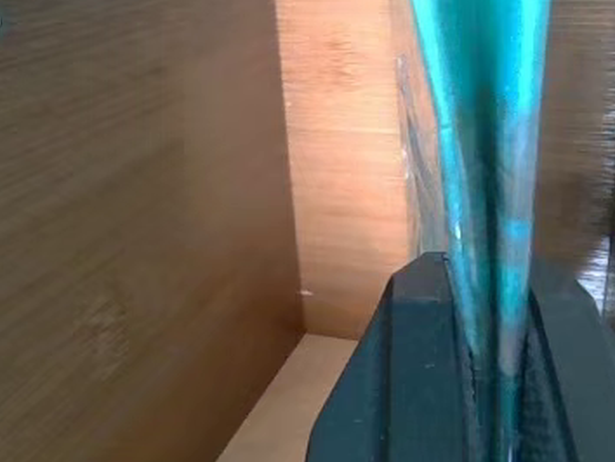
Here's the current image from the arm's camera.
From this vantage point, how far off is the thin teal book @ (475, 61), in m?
0.066 m
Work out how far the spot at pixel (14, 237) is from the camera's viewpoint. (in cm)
19.9 cm
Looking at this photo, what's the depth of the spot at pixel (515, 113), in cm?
6.4 cm
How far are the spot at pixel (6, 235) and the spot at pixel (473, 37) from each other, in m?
0.163 m
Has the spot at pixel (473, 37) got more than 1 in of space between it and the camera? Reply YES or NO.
YES
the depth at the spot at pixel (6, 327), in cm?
20.1 cm
